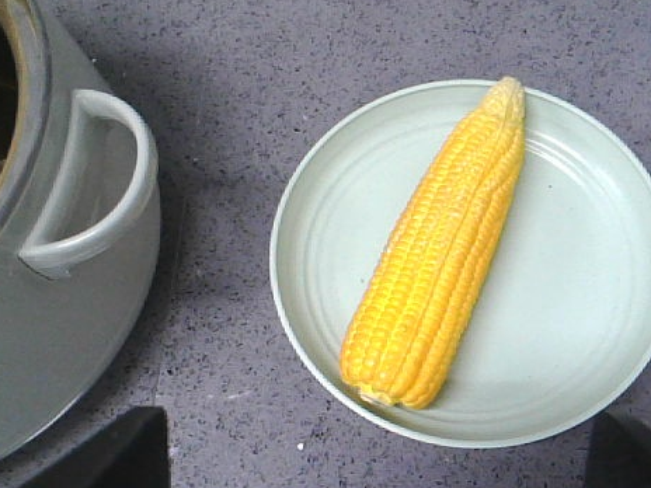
Relative to the gripper's fingertips, the more distant of the taller cob near column 410, row 319 and the white plate near column 570, row 319 is the white plate.
The side of the image the pot near column 42, row 286 must move toward to reach the taller cob near column 410, row 319 is the right.
